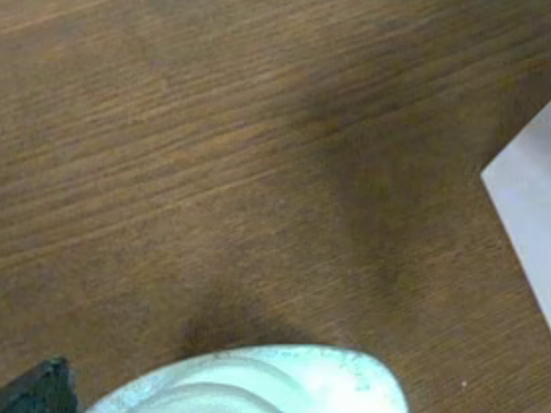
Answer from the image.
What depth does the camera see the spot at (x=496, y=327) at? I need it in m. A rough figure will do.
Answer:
approx. 0.25 m
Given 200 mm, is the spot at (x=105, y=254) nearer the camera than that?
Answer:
nope
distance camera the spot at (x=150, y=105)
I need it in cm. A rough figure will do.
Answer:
approx. 29 cm
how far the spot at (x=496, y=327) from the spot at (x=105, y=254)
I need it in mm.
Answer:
approx. 161 mm
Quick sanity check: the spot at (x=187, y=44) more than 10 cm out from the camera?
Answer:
yep
